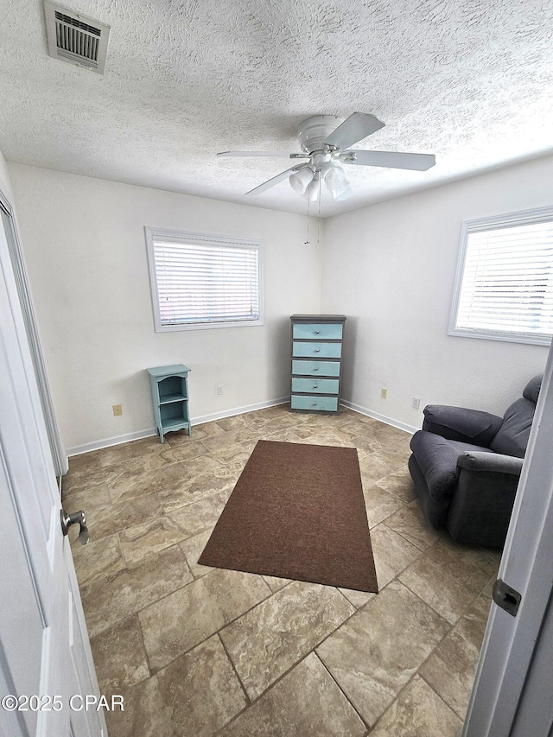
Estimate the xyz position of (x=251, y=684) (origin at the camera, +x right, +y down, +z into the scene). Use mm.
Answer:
(-101, 1248, 1172)

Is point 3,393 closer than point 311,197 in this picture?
Yes

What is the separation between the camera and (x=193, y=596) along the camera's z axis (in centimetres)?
151

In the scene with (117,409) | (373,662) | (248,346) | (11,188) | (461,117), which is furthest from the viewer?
(248,346)

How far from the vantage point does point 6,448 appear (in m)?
0.48

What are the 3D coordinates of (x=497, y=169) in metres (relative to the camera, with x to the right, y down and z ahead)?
(1.75, -1.57, 2.35)

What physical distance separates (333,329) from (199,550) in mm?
2634

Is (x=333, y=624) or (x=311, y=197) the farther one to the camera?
(x=311, y=197)

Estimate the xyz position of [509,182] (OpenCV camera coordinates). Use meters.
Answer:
(1.80, -1.44, 2.30)

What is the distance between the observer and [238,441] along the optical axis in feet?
10.2

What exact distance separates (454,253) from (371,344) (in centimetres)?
126

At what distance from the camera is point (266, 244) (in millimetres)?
3586

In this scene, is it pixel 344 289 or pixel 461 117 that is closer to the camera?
pixel 461 117

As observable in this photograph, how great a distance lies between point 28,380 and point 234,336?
2.82m

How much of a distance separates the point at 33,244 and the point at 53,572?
2.71 m

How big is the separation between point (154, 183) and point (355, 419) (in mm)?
3233

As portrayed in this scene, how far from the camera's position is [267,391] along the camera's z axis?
4020mm

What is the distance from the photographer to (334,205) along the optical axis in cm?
336

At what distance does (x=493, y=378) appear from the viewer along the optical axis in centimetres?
256

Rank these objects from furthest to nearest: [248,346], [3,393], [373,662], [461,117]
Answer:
[248,346] → [461,117] → [373,662] → [3,393]

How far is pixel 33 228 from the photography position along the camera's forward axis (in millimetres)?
2379

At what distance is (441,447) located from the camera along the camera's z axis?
2.07 m

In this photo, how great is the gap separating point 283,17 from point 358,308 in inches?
113
